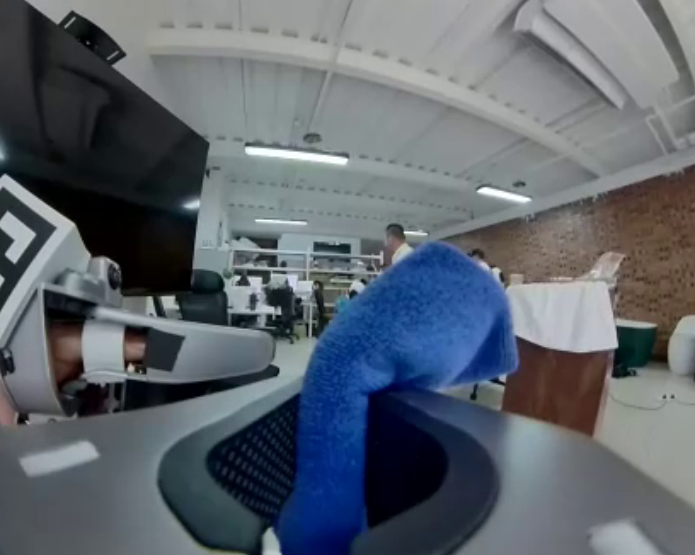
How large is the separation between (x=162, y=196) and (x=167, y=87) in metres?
1.955

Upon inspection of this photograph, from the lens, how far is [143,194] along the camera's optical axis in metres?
0.723

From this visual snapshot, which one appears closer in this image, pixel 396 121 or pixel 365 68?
pixel 365 68

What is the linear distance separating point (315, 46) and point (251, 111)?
1.172m

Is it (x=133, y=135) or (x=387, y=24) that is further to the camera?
(x=387, y=24)

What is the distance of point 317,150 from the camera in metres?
2.534

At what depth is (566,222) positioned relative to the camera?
11.261ft

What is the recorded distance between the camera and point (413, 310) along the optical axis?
0.090m

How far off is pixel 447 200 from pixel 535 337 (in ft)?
14.363

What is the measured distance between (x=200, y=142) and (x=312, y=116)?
1.879 meters

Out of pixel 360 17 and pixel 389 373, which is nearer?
pixel 389 373

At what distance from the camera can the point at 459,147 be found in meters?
2.954

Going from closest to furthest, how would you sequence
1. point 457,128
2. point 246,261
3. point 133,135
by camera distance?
point 133,135, point 457,128, point 246,261

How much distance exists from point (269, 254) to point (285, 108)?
2.768 m

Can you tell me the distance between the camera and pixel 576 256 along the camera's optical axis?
10.740 ft

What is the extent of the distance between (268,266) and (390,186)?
2.645 meters

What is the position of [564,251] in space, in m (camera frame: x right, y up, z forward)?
(3.506, 0.357, 3.471)

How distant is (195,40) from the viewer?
1.235 m

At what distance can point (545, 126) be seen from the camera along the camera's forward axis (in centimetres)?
226.6

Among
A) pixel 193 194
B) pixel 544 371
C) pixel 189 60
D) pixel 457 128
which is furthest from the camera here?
pixel 457 128

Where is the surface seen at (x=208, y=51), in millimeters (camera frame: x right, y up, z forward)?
(-1009, 1634, 1323)

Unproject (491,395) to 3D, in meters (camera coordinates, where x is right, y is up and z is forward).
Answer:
(1.370, -1.145, 2.211)

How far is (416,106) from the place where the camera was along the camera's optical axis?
88.86 inches
